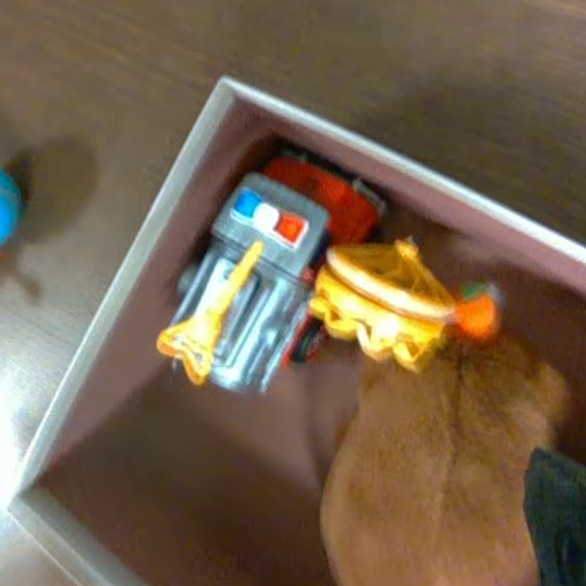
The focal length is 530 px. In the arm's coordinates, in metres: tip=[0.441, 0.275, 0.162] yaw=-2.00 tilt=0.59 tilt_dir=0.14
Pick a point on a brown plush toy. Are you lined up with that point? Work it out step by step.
Brown plush toy: pixel (425, 528)
Going straight down, the gripper lands at: (362, 385)
Offset right in the picture ≈ 0.029 m
Offset up in the picture ≈ -0.035 m
Picture right, in the arm's axes = (cos(yaw), sin(yaw)) = (cos(-2.00), sin(-2.00)) = (-0.416, -0.909)
Picture up, in the arm's axes = (-sin(yaw), cos(yaw)) = (0.909, -0.416)
Move = offset right · picture right + offset up · picture up = 0.029 · (-0.416, -0.909) + (-0.035) · (0.909, -0.416) = (-0.044, -0.012) m
Target = tip + move = (0.441, 0.275) + (-0.044, -0.012) = (0.397, 0.263) m
Length of the move = √((-0.044)² + (-0.012)²) = 0.046 m
Lined up (within 0.02 m)? 0.046 ≥ 0.02, so no
